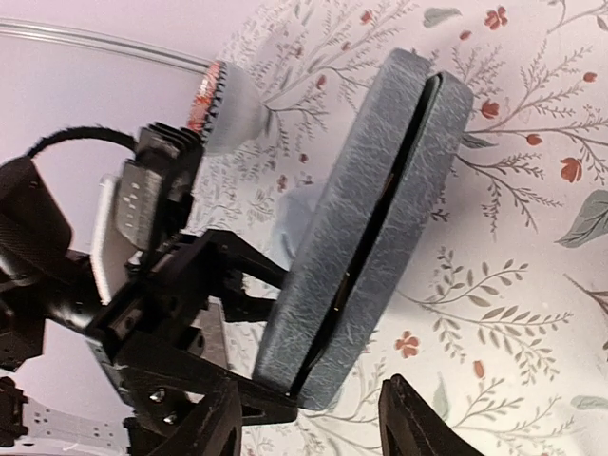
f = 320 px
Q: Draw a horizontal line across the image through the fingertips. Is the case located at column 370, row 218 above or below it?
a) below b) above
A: b
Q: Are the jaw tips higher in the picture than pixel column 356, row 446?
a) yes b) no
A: a
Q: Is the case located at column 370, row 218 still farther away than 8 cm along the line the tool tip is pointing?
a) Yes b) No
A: b
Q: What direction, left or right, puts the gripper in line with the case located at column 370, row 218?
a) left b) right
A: b
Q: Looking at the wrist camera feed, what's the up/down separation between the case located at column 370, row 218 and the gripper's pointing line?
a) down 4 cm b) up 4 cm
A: b
